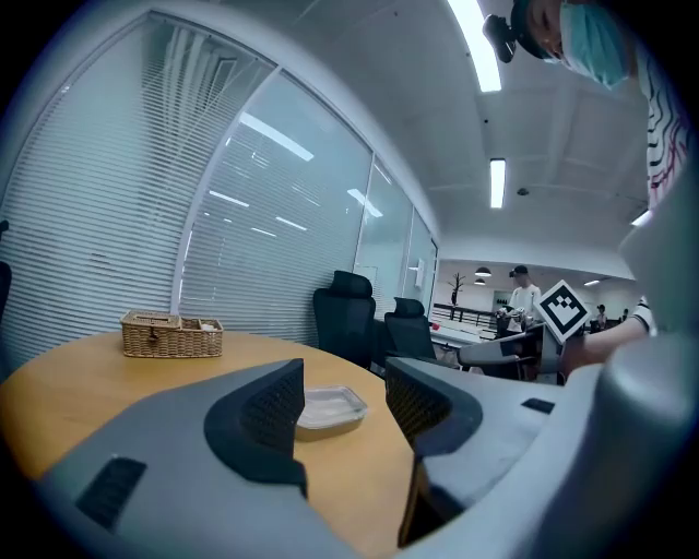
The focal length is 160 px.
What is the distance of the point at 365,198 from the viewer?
139.2cm

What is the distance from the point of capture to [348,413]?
0.939 ft

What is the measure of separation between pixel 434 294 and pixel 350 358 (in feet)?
10.79

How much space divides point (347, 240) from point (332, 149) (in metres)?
0.72

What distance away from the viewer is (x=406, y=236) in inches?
85.31

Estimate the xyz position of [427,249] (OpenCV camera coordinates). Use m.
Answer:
(1.530, -0.608, 3.038)

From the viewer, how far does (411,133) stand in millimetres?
2060

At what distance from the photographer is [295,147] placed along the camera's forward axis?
833 millimetres

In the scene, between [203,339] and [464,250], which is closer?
[203,339]

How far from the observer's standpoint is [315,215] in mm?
1024

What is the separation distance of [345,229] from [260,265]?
704 mm

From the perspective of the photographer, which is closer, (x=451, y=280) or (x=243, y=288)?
(x=243, y=288)

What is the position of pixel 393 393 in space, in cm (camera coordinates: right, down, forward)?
(2.6, 6.8, 8.5)

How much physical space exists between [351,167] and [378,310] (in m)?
1.41

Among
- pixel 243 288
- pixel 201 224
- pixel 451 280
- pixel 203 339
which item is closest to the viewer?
pixel 203 339

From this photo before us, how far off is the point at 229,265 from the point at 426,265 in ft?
10.41

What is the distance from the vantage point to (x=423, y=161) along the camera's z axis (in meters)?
2.54

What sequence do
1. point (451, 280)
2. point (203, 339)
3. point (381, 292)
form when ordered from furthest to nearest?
point (451, 280), point (381, 292), point (203, 339)

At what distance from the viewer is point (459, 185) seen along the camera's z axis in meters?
2.76

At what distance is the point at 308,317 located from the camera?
3.501 feet

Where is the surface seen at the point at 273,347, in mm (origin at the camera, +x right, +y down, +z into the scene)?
(-319, 284, 628)

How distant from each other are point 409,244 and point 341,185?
4.695 feet

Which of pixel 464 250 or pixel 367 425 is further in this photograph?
pixel 464 250
